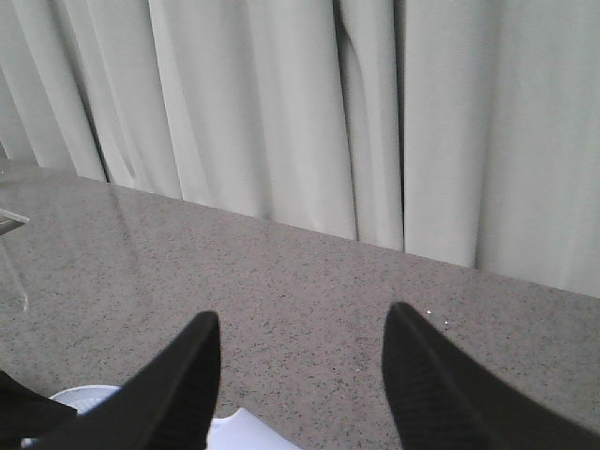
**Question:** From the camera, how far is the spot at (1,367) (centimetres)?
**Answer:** approximately 51.5 centimetres

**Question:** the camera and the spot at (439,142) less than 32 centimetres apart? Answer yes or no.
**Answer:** no

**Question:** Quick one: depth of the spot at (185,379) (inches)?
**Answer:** approximately 3.2 inches

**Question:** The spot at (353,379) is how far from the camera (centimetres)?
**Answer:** approximately 46.0 centimetres

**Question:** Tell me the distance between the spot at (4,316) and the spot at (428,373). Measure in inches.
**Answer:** approximately 26.3 inches

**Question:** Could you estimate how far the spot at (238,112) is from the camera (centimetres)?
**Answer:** approximately 71.6 centimetres

